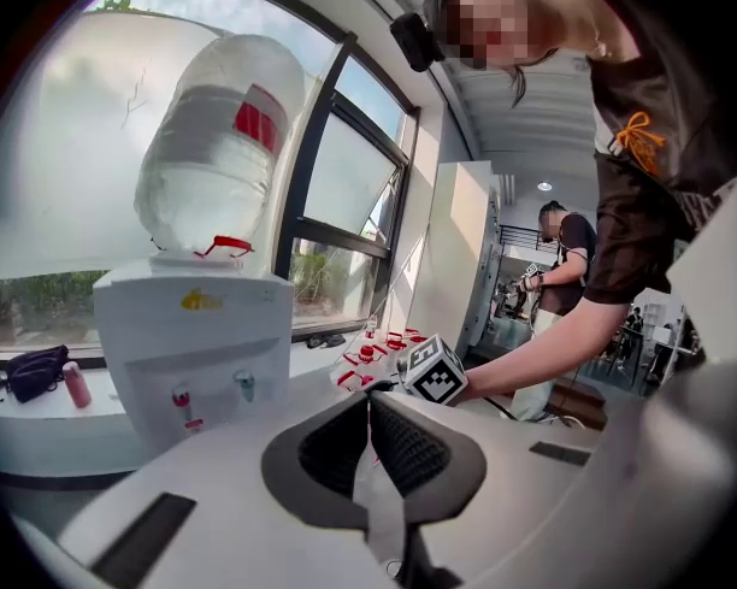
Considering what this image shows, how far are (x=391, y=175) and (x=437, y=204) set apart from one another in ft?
1.579

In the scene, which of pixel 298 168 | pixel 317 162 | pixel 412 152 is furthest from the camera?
pixel 412 152

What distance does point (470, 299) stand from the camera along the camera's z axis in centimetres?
118.7

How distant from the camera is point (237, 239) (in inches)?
11.13

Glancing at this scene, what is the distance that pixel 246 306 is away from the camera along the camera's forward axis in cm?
24.6

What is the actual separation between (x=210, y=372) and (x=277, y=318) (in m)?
0.144

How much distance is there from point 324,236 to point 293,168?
41.3cm

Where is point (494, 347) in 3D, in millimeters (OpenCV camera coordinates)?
(1707, 708, 2127)

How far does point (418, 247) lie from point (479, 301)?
32.27 inches

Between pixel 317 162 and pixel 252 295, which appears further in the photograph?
pixel 317 162

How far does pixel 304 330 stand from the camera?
3.637 ft

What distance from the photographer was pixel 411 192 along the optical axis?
4.770 ft

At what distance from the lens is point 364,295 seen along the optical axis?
162.6cm

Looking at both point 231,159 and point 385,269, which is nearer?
point 231,159

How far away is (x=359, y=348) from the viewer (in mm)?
1103

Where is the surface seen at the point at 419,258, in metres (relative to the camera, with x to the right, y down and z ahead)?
(0.409, -0.291, 1.416)

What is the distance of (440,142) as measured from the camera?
4.143 feet
